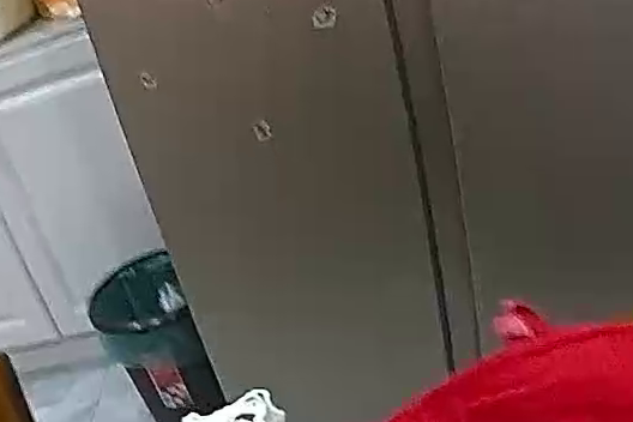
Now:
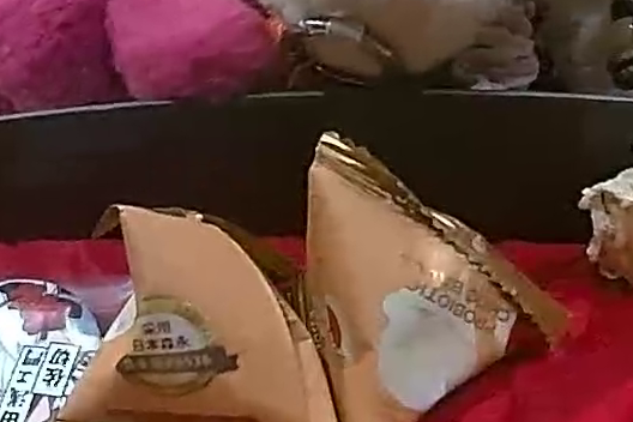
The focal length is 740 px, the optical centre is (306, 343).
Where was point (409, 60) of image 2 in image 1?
out of view
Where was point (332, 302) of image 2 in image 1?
out of view
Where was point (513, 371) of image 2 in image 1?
out of view
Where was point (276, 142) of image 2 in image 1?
out of view
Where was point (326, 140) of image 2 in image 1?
out of view
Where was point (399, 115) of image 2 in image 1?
out of view
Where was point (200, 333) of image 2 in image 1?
out of view
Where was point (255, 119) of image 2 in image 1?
out of view
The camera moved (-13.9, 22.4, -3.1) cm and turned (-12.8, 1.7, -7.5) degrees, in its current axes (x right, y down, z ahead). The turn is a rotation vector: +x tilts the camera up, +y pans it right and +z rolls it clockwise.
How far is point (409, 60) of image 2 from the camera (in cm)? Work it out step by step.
In image 1: out of view, so can't triangulate
Depth by eye ≈ 13.6 cm
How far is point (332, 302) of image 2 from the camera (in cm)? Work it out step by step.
In image 1: out of view, so can't triangulate
Depth by eye ≈ 12.9 cm
